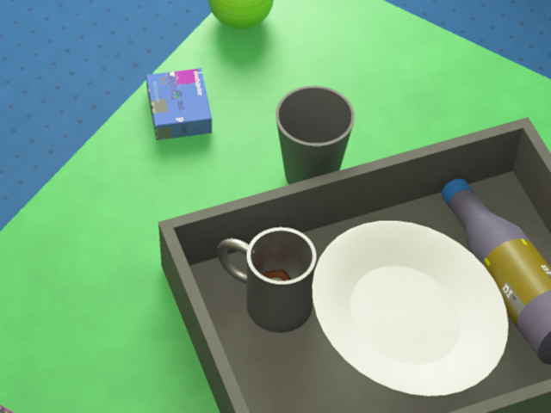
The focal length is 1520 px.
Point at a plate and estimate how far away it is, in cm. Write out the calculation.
Position in the image: (410, 308)
Edge pixels: (322, 255), (498, 361)
Size in pixels = sqrt((498 - 322)**2 + (361 - 255)**2) = 205 px
True size ~ 19.0 cm
Depth = focal length * true size / size in pixels = 1520 * 19.0 / 205 = 140.9 cm
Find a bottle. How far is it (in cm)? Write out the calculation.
Position in the image: (507, 265)
Edge pixels: (493, 277), (536, 251)
Size in pixels = sqrt((536 - 493)**2 + (277 - 251)**2) = 50 px
True size ~ 5.0 cm
Depth = focal length * true size / size in pixels = 1520 * 5.0 / 50 = 152.0 cm
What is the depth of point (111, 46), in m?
2.581
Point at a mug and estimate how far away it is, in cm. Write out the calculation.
Position in the image: (266, 294)
Edge pixels: (261, 233), (285, 331)
Size in pixels = sqrt((285 - 261)**2 + (331 - 233)**2) = 101 px
True size ~ 10.2 cm
Depth = focal length * true size / size in pixels = 1520 * 10.2 / 101 = 153.5 cm
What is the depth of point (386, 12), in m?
1.753
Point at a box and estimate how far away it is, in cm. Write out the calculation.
Position in the image: (179, 104)
Edge pixels: (150, 107), (208, 100)
Size in pixels = sqrt((208 - 150)**2 + (107 - 100)**2) = 58 px
True size ~ 6.3 cm
Depth = focal length * true size / size in pixels = 1520 * 6.3 / 58 = 165.1 cm
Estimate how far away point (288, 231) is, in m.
1.452
